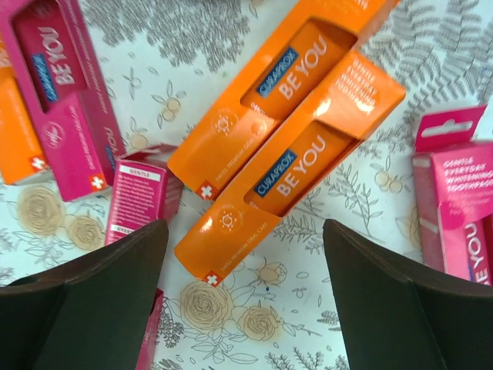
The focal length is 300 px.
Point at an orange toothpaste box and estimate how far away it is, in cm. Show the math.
Location: (357, 96)
Edges: (192, 274), (380, 70)
Span in the image = √((380 - 192)² + (274 - 70)²) = 277 px
Actual span ≈ 15.6 cm
Depth = focal length · actual span / span in the image = 300 · 15.6 / 277 = 16.9 cm
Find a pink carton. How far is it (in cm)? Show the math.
Location: (45, 35)
Edges: (26, 103), (102, 78)
Span in the image = √((102 - 26)² + (103 - 78)²) = 80 px
Actual span ≈ 4.9 cm
Depth = focal length · actual span / span in the image = 300 · 4.9 / 80 = 18.4 cm
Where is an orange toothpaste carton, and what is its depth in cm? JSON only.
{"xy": [23, 161], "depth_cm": 19.1}
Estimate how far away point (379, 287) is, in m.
0.087
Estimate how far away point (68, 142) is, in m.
0.185
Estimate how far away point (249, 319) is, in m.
0.219
